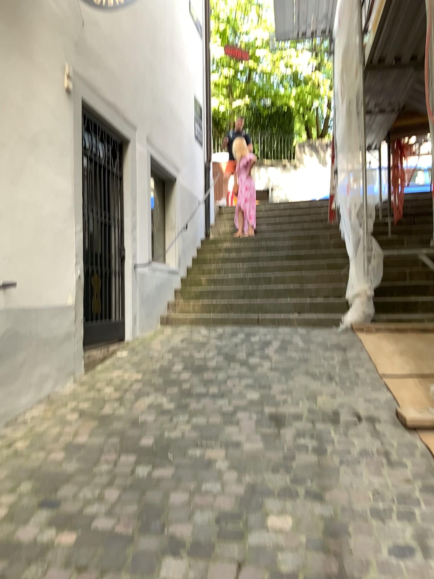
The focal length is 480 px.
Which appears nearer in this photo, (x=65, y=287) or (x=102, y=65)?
(x=65, y=287)

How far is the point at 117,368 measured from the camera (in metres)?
4.10

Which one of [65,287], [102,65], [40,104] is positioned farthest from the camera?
[102,65]

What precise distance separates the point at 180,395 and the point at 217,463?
1.04 meters

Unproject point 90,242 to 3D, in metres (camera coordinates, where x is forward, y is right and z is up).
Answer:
(4.30, -1.14, 0.41)

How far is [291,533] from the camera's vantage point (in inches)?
69.9

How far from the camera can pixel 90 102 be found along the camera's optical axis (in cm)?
419

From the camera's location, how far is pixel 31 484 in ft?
7.34

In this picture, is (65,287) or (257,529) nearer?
(257,529)

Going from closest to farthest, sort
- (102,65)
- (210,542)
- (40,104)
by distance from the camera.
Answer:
(210,542) < (40,104) < (102,65)

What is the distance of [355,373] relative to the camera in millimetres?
3627

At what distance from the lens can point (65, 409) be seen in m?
3.16

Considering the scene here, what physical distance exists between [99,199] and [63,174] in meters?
0.74

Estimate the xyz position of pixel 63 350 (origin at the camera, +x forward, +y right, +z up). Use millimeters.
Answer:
(3654, -1173, -476)

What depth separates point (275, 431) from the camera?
105 inches

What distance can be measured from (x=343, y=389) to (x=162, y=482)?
5.19 ft

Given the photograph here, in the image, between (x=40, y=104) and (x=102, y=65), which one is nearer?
(x=40, y=104)

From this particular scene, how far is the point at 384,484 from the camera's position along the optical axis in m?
2.07

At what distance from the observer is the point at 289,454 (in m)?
2.38

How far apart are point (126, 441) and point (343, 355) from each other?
2202mm

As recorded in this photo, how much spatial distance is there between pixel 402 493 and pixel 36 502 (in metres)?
1.56

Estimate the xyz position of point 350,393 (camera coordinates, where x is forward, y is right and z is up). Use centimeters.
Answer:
(320, 88, -70)

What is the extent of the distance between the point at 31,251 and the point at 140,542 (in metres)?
2.13
